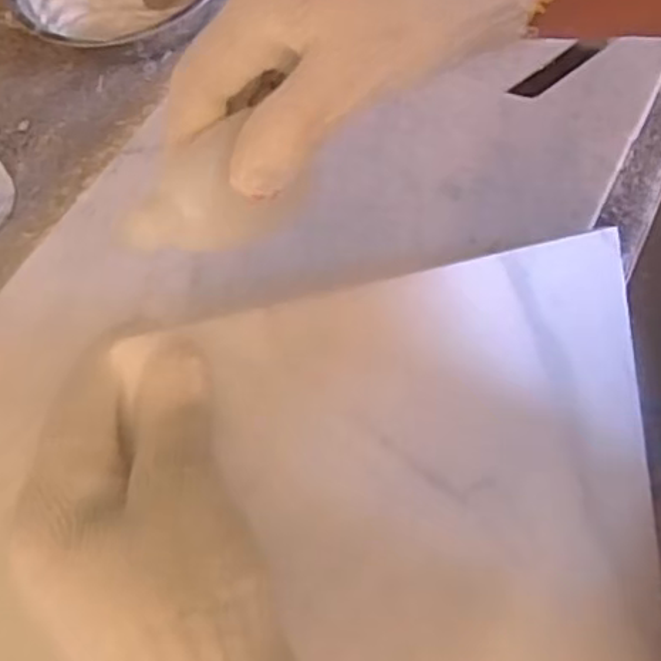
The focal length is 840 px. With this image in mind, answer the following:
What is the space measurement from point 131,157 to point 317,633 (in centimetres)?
33.2

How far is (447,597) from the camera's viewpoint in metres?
0.40

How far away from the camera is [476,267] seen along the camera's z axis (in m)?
0.41

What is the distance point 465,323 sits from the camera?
403 mm

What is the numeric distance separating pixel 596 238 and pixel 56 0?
417 millimetres

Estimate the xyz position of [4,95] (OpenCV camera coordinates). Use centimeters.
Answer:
(-22.7, -16.8, 59.9)

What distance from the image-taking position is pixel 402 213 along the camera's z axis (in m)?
0.51

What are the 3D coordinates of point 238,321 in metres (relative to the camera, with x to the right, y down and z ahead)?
(-0.034, -0.005, 0.331)

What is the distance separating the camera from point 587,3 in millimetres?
329

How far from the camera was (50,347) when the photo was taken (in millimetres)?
501

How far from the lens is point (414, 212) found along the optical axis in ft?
1.68

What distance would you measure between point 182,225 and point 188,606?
0.12m

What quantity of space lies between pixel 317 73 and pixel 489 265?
161 millimetres

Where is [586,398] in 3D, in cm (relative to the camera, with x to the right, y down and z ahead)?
(14.1, 3.6, 45.8)

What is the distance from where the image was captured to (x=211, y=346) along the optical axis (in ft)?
1.06

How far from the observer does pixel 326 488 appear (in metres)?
0.36
